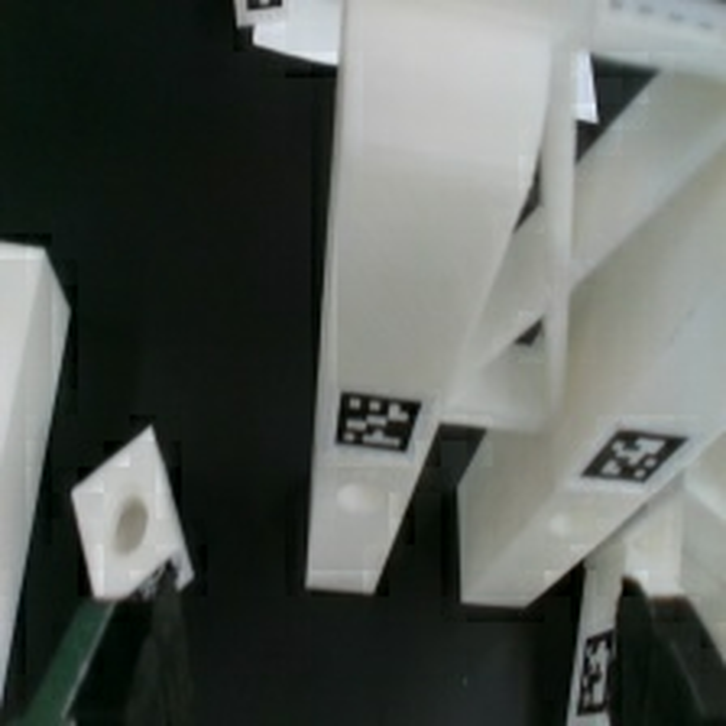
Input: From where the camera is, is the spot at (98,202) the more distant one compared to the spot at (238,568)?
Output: yes
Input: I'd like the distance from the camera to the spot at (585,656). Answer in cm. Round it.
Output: 22
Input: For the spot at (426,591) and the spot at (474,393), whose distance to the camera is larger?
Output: spot at (426,591)
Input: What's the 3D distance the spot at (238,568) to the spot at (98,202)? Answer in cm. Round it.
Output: 13
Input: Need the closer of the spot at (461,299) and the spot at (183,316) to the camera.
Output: spot at (461,299)
